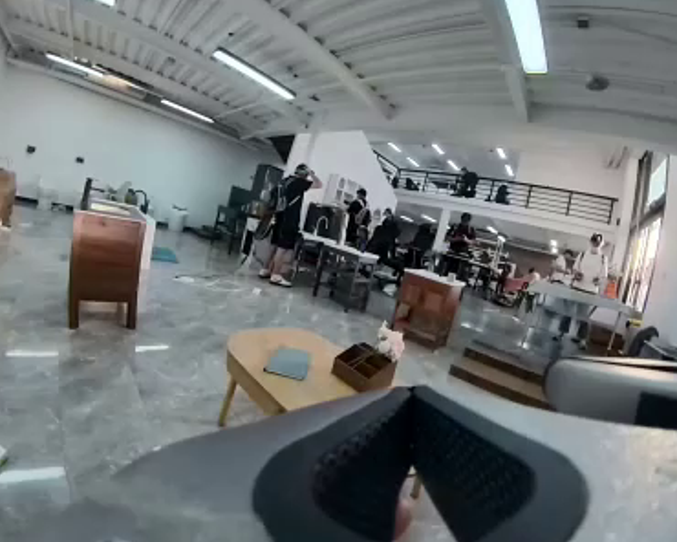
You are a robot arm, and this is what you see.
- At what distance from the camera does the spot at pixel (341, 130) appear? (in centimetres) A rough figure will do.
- 411 cm
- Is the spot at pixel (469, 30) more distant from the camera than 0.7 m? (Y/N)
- Y
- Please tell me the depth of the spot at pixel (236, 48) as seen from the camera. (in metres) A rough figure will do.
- 2.92 m
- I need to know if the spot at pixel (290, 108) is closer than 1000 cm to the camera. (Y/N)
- Y
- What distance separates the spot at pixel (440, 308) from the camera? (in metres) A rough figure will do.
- 2.64 m
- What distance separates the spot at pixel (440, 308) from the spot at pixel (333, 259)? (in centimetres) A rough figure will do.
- 188 cm
